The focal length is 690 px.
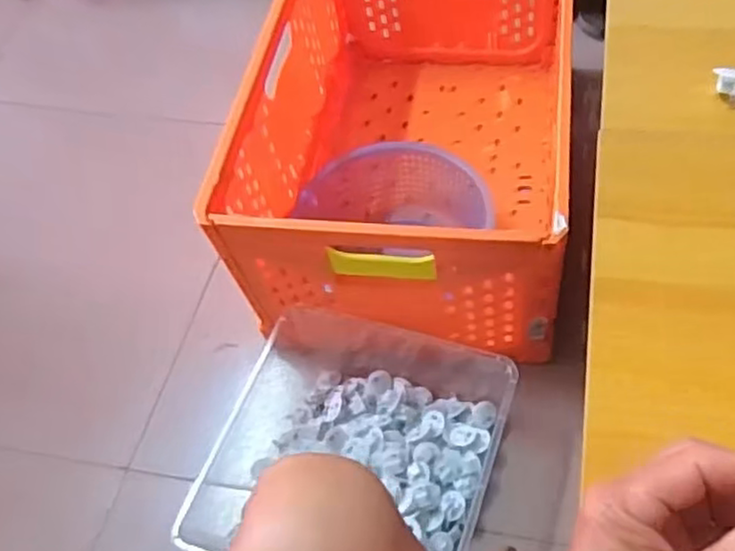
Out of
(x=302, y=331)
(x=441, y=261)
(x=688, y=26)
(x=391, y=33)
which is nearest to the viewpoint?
(x=688, y=26)

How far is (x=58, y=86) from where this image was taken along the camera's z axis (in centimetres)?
151.4

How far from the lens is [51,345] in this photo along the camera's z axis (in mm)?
1431

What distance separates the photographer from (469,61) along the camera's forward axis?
4.010 ft

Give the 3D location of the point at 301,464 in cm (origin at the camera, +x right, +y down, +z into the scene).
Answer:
(-3.3, 10.1, 37.7)

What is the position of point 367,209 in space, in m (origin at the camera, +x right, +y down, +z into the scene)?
(0.005, -0.103, 1.085)

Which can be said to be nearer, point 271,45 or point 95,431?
point 271,45

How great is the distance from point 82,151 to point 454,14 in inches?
32.65

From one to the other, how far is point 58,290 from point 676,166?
1.294 meters

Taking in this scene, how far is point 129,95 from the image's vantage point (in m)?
1.574

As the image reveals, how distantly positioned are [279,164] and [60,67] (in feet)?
2.611

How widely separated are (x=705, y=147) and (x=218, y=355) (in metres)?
0.779

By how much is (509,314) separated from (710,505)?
1.719 ft

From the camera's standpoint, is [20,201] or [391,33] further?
[20,201]

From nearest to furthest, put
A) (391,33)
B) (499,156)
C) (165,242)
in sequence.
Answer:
(499,156), (391,33), (165,242)

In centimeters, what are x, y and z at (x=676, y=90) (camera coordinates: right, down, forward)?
(23.4, -14.0, 48.9)

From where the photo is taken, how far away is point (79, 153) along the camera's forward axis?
4.984 feet

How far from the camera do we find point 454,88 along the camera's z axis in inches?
47.74

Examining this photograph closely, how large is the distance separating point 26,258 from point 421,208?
805 mm

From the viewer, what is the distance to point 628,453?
0.359m

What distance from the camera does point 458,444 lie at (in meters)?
0.842

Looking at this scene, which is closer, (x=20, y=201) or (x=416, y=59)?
(x=416, y=59)

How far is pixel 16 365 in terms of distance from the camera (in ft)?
4.545
